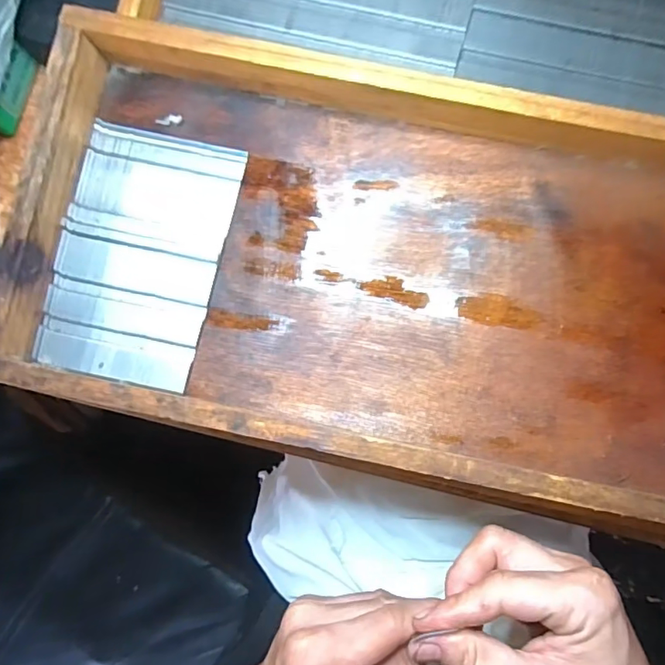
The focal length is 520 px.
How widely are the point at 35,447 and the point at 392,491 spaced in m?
0.546

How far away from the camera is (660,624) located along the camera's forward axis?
2.886ft

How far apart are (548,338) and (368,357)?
98mm

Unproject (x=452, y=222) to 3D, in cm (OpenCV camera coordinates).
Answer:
(6.9, -6.0, 29.0)

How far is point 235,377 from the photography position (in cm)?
29.3

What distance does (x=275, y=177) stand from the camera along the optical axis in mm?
310

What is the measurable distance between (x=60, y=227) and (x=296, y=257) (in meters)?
0.130

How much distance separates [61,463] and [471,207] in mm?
656

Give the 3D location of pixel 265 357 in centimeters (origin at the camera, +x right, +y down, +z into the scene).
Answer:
(-3.5, 1.5, 29.3)

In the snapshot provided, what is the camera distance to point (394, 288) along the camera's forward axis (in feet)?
0.945

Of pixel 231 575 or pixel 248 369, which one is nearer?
pixel 248 369

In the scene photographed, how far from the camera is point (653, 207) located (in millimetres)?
274

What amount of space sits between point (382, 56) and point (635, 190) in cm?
17.2

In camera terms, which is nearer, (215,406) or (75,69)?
(215,406)

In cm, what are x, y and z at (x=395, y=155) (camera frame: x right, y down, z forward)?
(3.8, -9.7, 30.2)

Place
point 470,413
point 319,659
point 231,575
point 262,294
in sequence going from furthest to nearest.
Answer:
point 231,575 → point 262,294 → point 470,413 → point 319,659

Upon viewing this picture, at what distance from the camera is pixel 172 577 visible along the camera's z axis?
673mm

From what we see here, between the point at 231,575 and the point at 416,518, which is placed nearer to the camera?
the point at 416,518

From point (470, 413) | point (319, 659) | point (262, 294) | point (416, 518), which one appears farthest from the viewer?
point (416, 518)

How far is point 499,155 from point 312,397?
0.558 ft

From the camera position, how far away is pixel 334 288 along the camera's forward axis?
0.963 ft

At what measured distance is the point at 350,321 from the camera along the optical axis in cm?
28.9

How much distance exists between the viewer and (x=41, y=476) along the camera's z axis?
0.719m
